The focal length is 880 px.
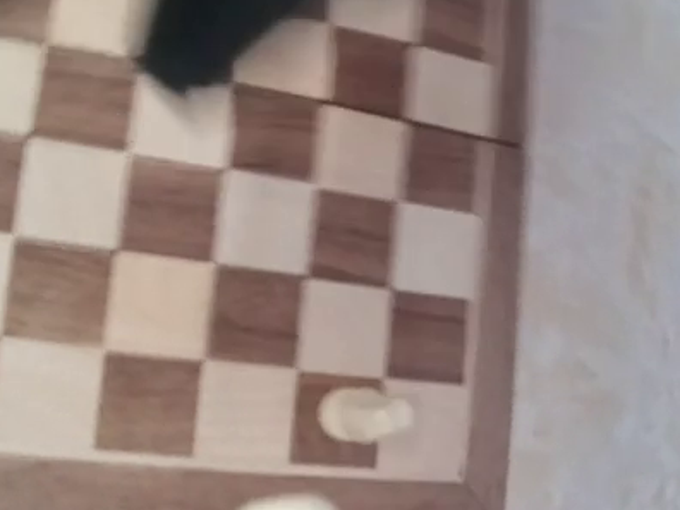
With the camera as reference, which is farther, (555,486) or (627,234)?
(627,234)

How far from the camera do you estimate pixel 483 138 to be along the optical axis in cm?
31.3

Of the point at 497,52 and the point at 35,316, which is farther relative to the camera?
the point at 497,52

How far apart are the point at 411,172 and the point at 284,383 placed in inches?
3.32

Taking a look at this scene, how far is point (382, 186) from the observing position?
29.4 cm

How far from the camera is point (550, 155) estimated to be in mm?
355

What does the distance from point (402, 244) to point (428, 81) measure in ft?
0.195

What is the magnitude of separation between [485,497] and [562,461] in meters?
0.058

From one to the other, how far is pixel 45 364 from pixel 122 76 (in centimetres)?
9.1

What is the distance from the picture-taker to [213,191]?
0.890ft

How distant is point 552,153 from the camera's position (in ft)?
1.167

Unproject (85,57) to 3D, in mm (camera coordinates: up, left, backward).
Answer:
(61, 78, -259)

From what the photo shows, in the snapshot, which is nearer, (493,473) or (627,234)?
(493,473)

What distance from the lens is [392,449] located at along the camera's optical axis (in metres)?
0.286

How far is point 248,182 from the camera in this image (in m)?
0.276

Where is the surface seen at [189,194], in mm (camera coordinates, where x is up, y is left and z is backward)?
(19, 46, -268)

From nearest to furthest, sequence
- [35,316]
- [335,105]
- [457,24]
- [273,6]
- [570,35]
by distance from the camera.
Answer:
[273,6]
[35,316]
[335,105]
[457,24]
[570,35]

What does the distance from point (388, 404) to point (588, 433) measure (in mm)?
129

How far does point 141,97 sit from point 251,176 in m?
0.043

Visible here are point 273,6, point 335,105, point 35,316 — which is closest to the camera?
point 273,6

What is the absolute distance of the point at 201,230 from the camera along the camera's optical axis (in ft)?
0.882

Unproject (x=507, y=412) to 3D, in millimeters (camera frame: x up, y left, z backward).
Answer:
(-55, -59, -304)

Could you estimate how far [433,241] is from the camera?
0.983 ft
